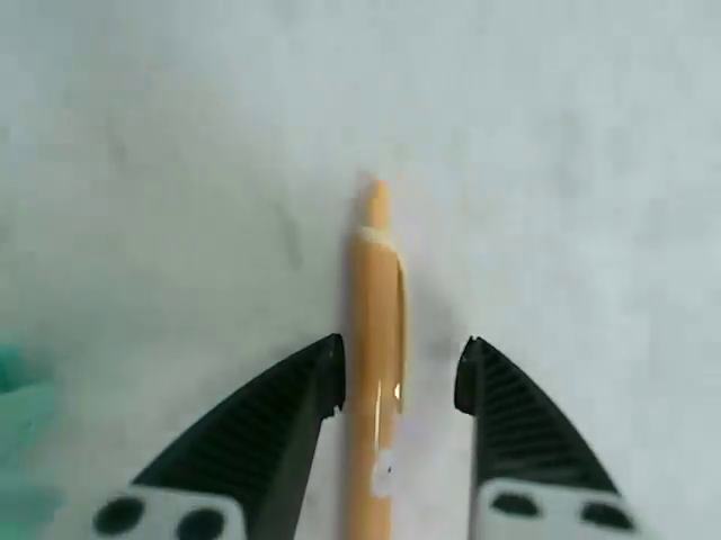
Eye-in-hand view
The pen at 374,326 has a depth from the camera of 5.3 inches.
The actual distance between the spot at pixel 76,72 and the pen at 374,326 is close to 4.0 inches.
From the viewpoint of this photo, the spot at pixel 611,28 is 5.1 inches away.
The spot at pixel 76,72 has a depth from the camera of 5.1 inches.
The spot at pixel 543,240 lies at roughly 5.2 inches from the camera.
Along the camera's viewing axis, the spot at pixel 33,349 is 5.5 inches out.
